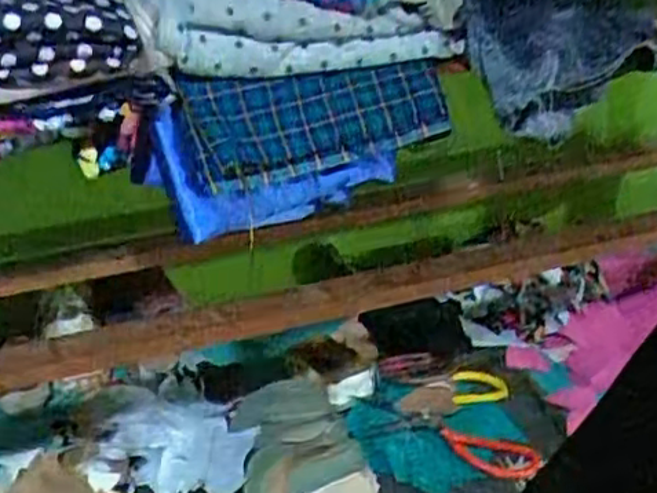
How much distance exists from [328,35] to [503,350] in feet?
1.961

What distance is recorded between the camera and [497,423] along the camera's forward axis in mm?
958

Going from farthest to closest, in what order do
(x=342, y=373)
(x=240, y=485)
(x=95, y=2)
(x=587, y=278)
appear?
(x=587, y=278)
(x=342, y=373)
(x=240, y=485)
(x=95, y=2)

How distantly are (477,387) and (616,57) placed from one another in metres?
0.491

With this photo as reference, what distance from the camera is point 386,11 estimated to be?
614 millimetres

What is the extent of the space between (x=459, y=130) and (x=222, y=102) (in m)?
0.195

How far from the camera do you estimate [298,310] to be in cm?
79.3

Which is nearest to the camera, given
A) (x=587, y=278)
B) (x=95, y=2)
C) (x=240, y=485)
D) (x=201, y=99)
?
(x=95, y=2)

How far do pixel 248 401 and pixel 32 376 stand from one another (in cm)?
29.3

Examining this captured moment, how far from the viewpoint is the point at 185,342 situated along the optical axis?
742mm

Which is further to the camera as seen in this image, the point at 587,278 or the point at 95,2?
the point at 587,278

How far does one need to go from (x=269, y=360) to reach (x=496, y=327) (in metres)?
0.306

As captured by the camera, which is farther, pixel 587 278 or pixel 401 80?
pixel 587 278

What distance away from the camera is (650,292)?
1109 mm

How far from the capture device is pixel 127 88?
0.554 metres

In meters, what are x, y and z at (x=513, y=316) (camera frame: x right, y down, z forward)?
(0.244, 0.092, 1.103)

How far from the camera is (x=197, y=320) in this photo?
0.743 meters

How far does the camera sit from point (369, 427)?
0.934 m

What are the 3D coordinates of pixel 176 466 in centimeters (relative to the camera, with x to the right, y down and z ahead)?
(-16.8, 24.4, 90.7)

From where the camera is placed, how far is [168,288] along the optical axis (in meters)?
1.011

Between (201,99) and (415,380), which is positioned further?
(415,380)

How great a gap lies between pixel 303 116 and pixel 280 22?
0.252 feet

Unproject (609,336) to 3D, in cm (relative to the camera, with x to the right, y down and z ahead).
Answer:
(36.4, 11.7, 109.0)
